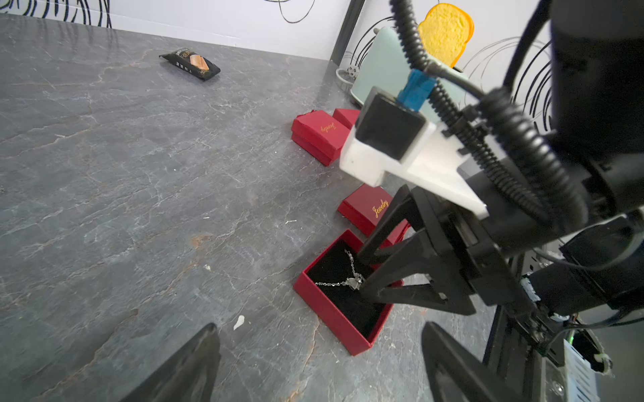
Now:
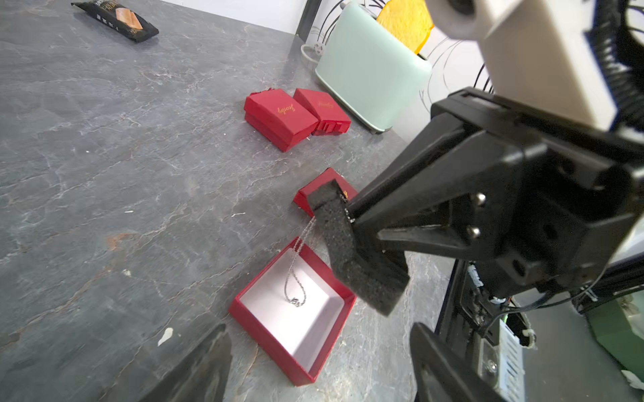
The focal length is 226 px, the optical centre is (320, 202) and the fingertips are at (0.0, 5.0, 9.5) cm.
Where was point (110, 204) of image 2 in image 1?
[192, 212]
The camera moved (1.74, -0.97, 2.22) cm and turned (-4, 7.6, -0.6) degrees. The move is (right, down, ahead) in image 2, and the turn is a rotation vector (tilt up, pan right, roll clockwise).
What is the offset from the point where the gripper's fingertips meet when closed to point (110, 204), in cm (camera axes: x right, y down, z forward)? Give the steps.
In image 1: (192, 212)
Lens distortion: small
Corrected for the turn = (192, 212) rotated by (4, -7.6, 0.6) degrees = (149, 195)
Parallax in x = 149 - 110 = 39 px
Pixels from centre = 149 - 320 = -171 px
Depth = (focal length · move right - pixels from centre · move ahead) / parallax = (226 · 1.74 - (-171) · 2.22) / 39 = (393.24 - (-379.62)) / 39 = 772.86 / 39 = 19.8 cm
Right of the camera = (x - centre x) · depth / focal length = (110 - 320) · 19.8 / 226 = -18.4 cm
Down from the camera = (y - centre y) · depth / focal length = (204 - 202) · 19.8 / 226 = 0.2 cm
From the fingertips = (right, down, depth) - fingertips = (-18.4, 0.2, 19.8) - (0.0, 5.0, 9.5) = (-18.4, -4.8, 10.3) cm
If I closed now, would that point be between the fingertips? no
